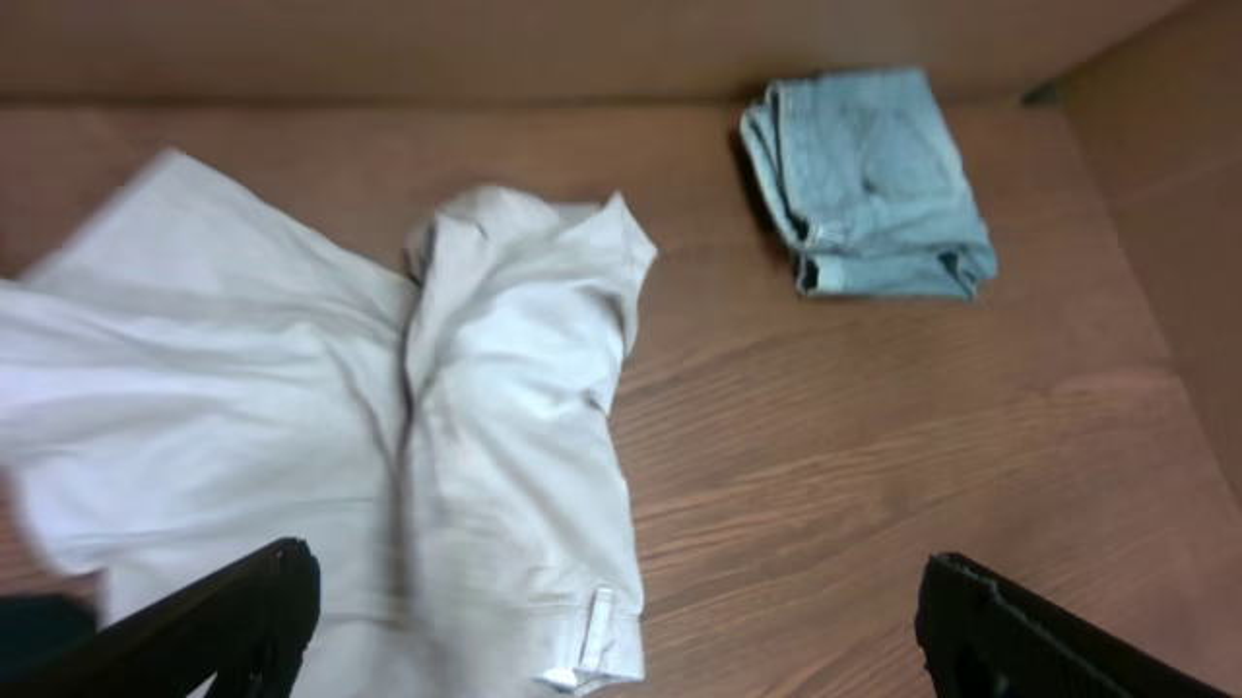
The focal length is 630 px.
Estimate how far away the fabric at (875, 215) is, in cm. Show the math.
Physical size ≈ 24.5 cm
Edge pixels: (825, 77), (904, 296)
Size in pixels = √((904 − 825)² + (296 − 77)²) = 233 px
Distance from the camera = focal length × physical size ÷ size in pixels = 630 × 24.5 ÷ 233 = 66.2 cm
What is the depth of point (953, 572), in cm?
8.6
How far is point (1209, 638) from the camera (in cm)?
71.1
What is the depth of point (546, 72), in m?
0.540
